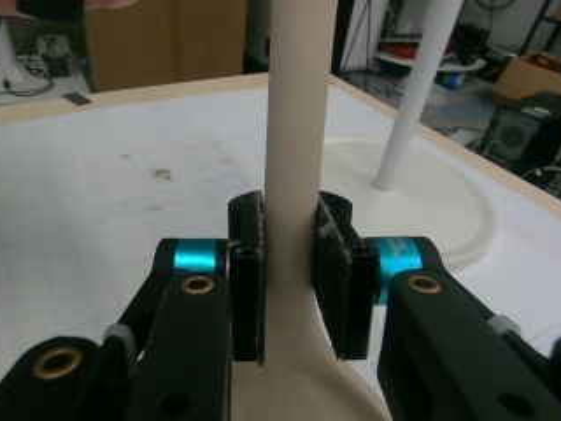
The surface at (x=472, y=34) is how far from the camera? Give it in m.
2.951 metres.
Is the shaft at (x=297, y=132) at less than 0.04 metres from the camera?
No.
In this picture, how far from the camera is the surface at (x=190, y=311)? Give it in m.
0.060 metres.
